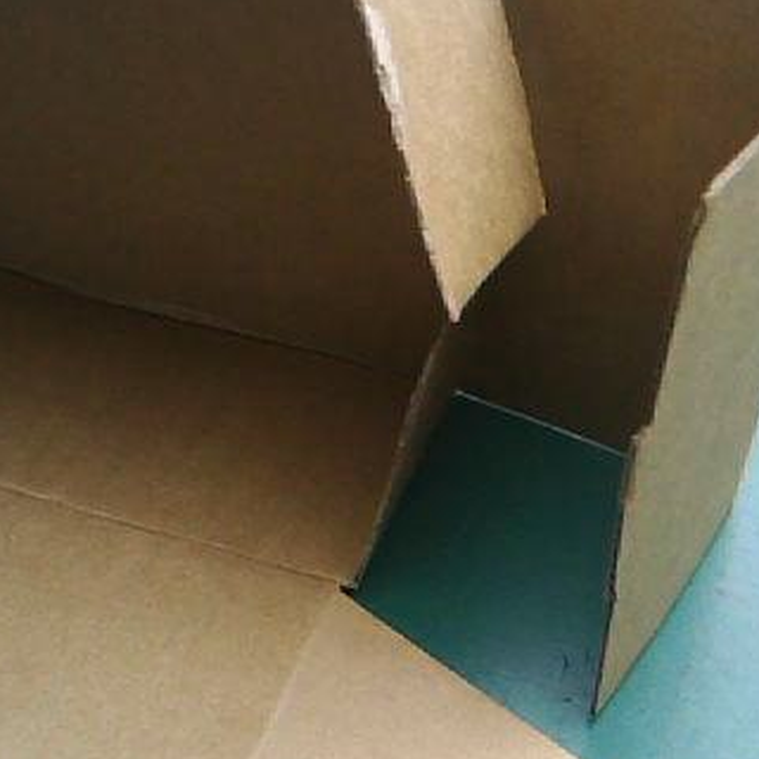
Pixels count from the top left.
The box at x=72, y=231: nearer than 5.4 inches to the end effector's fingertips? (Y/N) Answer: N
